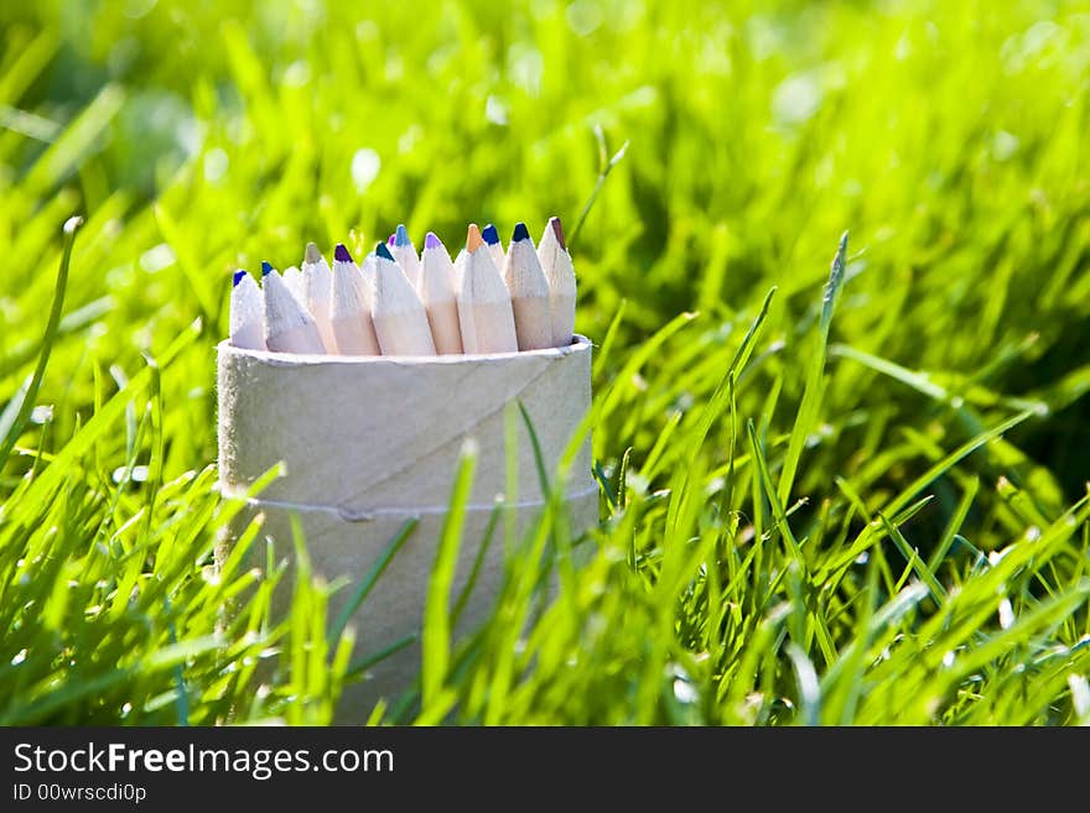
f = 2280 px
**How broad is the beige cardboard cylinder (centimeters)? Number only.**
5.0

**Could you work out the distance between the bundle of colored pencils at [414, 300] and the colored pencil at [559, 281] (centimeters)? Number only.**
2.3

